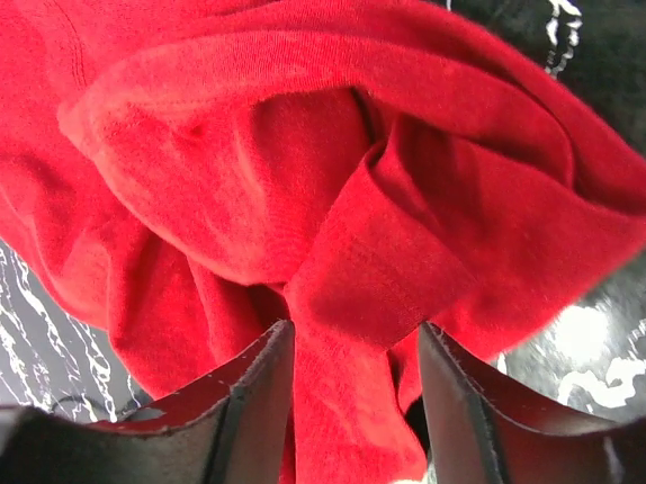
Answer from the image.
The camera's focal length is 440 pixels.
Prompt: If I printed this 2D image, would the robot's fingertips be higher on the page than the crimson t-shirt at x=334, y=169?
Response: no

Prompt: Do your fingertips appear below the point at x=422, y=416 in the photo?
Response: no

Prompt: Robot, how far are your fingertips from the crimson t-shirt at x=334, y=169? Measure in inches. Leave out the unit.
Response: 2.2

